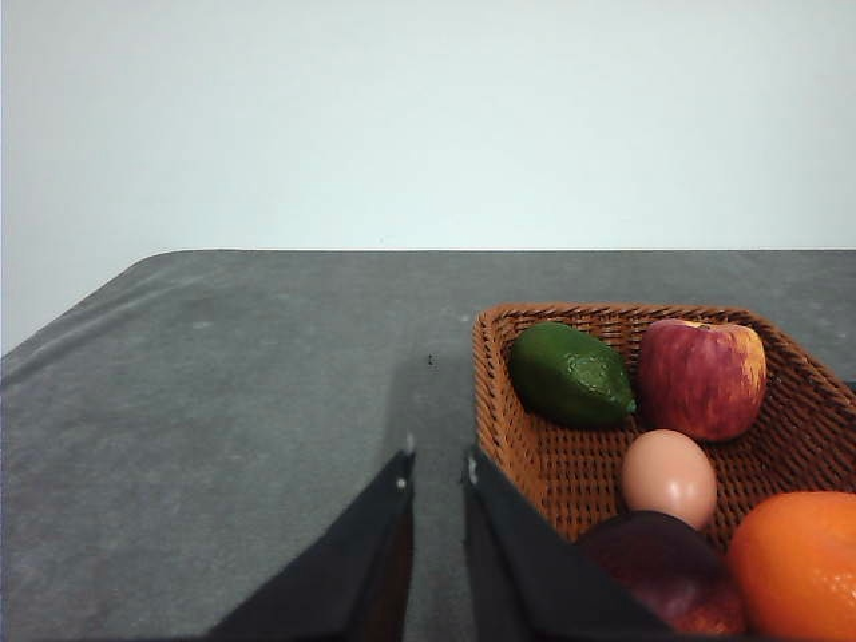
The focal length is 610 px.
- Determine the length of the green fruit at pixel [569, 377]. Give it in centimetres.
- 8.1 cm
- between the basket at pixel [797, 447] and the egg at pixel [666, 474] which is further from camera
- the basket
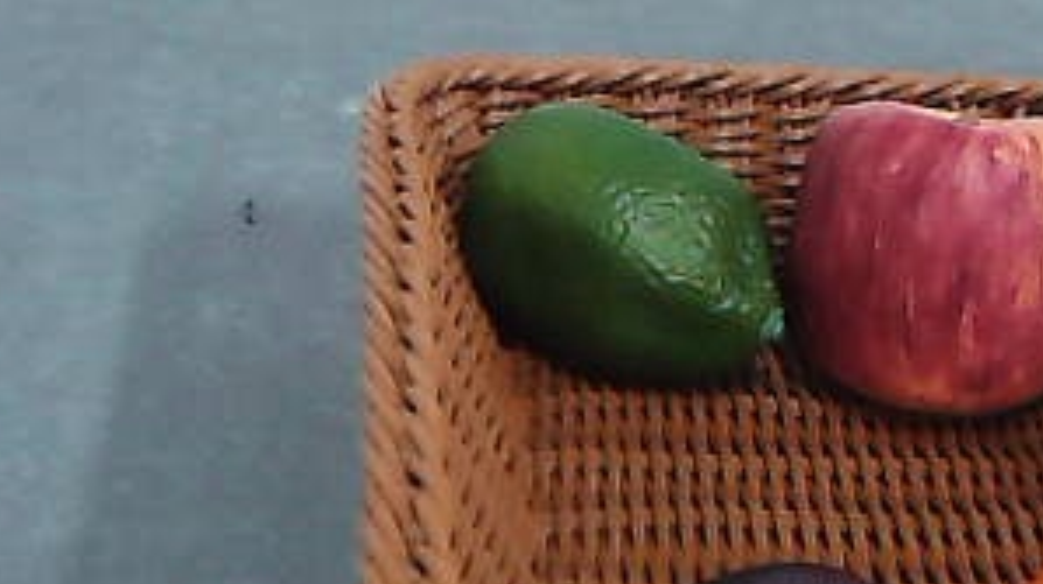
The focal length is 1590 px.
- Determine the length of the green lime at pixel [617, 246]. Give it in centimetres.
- 8.0 cm
